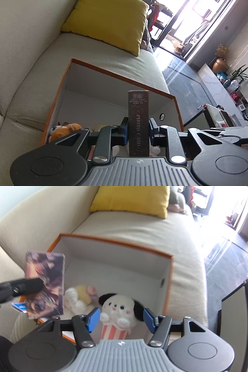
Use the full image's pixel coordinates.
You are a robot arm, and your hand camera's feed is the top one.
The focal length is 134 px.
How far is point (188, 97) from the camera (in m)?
1.635
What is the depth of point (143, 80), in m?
0.529
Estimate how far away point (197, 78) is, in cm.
234.8
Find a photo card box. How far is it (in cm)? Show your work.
Position in the image: (138, 121)
Opposite edges: (128, 123), (148, 123)
Size in the image = 148 − 128 = 20 px
True size ≈ 1.9 cm
Depth = focal length × true size ÷ size in the image = 134 × 1.9 ÷ 20 = 12.7 cm
